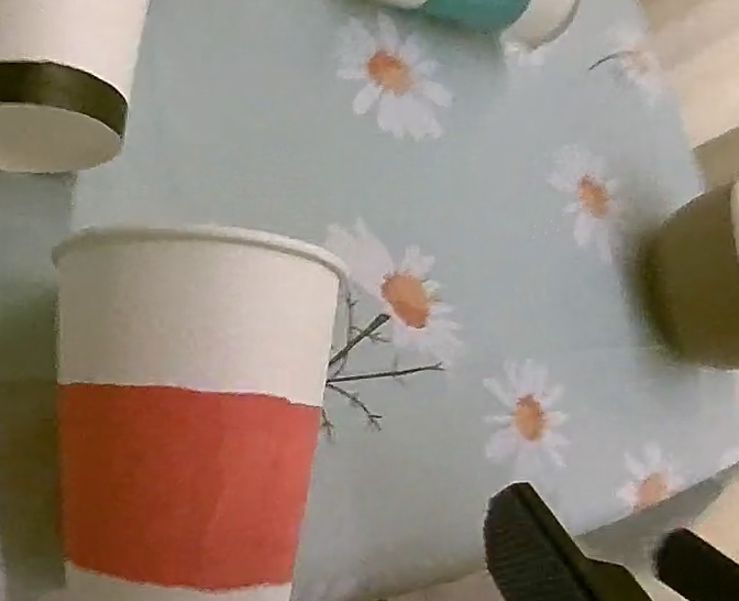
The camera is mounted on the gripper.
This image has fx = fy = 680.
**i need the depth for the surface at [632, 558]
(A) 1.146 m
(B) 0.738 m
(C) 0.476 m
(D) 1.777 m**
(C) 0.476 m

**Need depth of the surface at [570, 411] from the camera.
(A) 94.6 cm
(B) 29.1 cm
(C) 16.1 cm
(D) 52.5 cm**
(B) 29.1 cm

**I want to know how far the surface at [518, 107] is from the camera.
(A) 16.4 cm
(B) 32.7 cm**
(B) 32.7 cm

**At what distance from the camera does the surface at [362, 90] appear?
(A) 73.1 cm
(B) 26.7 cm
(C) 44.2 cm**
(B) 26.7 cm

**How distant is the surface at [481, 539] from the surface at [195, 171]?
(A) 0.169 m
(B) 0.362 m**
(A) 0.169 m

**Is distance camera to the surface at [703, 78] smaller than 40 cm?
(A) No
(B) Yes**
(A) No

